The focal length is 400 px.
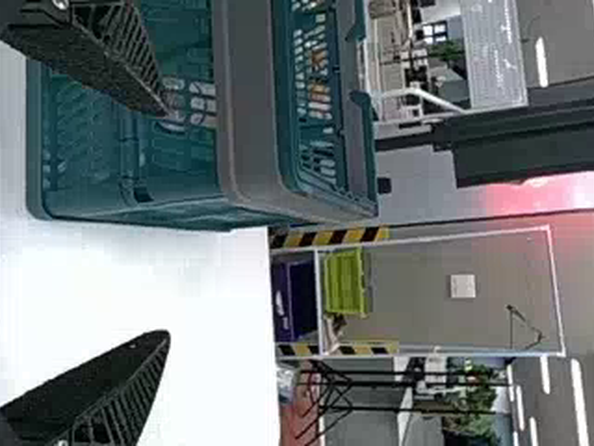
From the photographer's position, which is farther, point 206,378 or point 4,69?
point 206,378

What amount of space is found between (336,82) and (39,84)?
35.8cm

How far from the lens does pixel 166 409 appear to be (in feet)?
1.563

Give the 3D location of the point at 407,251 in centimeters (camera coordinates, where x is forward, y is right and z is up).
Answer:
(222.2, 62.4, -16.2)

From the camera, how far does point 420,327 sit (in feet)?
7.084

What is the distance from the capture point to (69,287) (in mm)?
377

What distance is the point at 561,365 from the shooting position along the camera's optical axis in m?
4.118

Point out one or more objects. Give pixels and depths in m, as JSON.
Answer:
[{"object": "basket", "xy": [249, 112], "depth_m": 0.287}]

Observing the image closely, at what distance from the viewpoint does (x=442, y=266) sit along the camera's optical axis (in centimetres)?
213.8

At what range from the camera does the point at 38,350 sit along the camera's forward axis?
1.132 feet

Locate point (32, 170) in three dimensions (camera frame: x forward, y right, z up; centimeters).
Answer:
(35.0, -21.7, 4.4)

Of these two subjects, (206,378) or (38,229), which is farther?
(206,378)

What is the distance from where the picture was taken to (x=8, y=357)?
32.3cm

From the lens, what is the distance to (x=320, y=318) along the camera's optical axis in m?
1.977

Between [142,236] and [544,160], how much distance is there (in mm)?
1442

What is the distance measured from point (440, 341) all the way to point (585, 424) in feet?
10.573

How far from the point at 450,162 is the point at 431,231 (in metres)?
0.394

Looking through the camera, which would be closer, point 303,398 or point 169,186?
point 169,186
